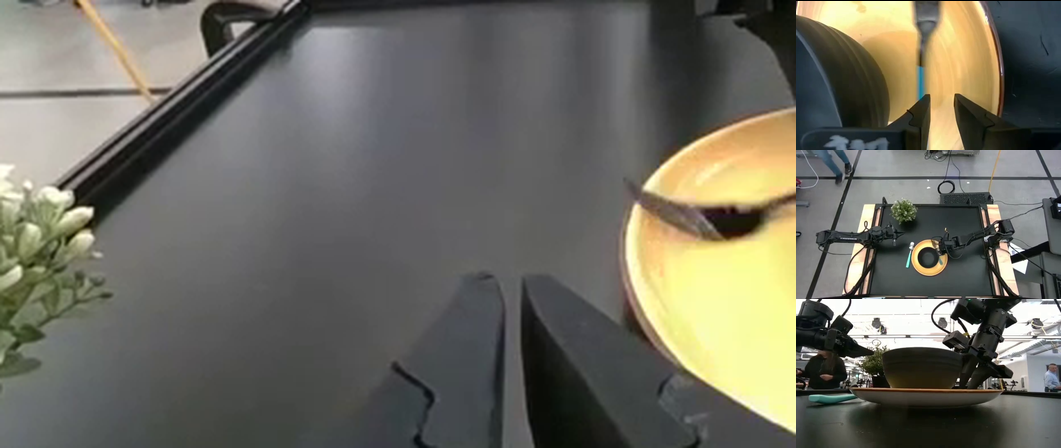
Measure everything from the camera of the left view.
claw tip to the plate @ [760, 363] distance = 18.6 cm
